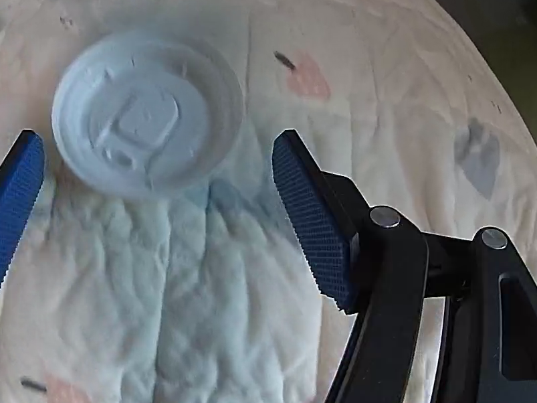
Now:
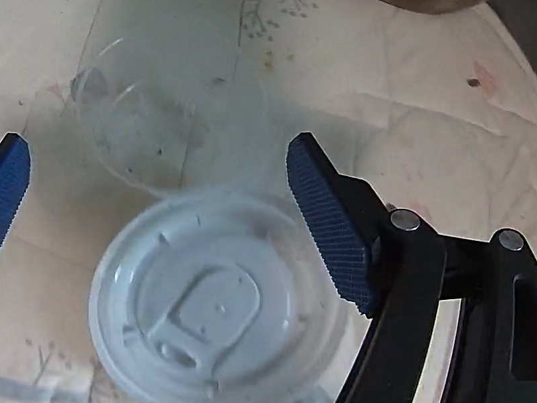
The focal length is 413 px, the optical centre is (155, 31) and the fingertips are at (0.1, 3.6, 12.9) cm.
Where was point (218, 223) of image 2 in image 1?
[147, 64]
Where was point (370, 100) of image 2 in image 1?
out of view
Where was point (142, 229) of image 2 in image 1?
[90, 65]
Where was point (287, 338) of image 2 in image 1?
[202, 146]
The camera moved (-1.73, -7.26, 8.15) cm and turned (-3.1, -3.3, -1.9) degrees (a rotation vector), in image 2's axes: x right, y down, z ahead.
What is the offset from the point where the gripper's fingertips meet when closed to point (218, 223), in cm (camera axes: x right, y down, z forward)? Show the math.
Same point in image 1: (147, 64)
Lens distortion: too large to triangulate
Depth by eye: about 15.6 cm
Right of the camera: about 2.6 cm
Down from the camera: about 7.9 cm
From the fingertips = (right, down, depth) - fingertips = (2.6, 7.9, 15.6) - (0.1, 3.6, 12.9) = (2.5, 4.3, 2.7) cm
Between the fingers? no
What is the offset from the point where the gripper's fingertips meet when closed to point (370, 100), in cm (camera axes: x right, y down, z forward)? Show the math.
Same point in image 1: out of view, so can't triangulate
Depth by eye: about 17.6 cm
Right of the camera: about 10.3 cm
Down from the camera: about 3.3 cm
From the fingertips = (right, down, depth) - fingertips = (10.3, 3.3, 17.6) - (0.1, 3.6, 12.9) = (10.2, -0.3, 4.7) cm
Between the fingers? no
